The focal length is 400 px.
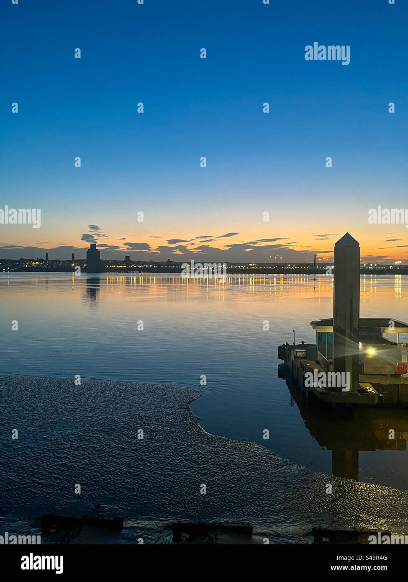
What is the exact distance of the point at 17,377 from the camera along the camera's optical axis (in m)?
24.0

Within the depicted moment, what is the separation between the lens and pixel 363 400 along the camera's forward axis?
17609mm

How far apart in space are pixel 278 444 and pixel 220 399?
5.64 m

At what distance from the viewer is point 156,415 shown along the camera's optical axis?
56.4 ft

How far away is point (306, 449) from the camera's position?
48.4ft

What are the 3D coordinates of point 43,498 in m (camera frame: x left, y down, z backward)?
(4.37, 5.63, -10.77)

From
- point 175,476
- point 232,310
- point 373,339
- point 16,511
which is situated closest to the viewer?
point 16,511

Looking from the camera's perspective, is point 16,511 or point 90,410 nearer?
point 16,511

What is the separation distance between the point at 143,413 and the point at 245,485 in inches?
276

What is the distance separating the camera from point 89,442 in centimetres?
1429

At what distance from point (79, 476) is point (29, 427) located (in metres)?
4.81

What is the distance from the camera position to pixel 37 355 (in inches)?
1220

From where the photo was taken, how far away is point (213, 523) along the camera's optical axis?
9453mm

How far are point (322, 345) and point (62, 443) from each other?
1626cm

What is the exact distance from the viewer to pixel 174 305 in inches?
3044

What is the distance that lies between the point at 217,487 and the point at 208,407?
7456mm

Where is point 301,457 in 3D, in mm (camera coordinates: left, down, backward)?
(-3436, 5872, -14000)

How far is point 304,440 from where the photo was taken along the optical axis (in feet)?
51.4

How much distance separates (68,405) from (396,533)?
46.6ft

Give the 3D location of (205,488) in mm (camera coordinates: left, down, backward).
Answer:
(-36, 5682, -11367)

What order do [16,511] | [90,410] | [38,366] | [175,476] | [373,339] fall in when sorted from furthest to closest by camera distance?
[38,366], [373,339], [90,410], [175,476], [16,511]

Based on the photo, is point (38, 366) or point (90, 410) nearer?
point (90, 410)

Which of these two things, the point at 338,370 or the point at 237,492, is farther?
the point at 338,370
